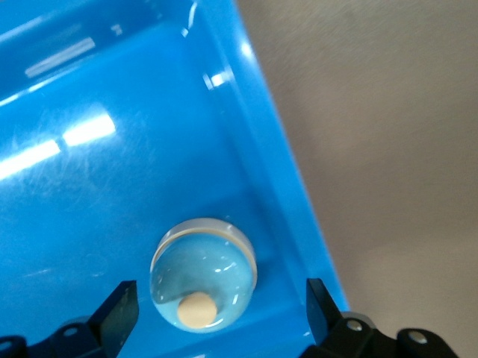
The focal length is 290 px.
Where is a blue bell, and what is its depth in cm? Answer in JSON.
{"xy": [203, 272], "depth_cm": 14.3}
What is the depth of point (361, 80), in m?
0.159
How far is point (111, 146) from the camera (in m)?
0.164
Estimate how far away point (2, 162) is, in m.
0.165
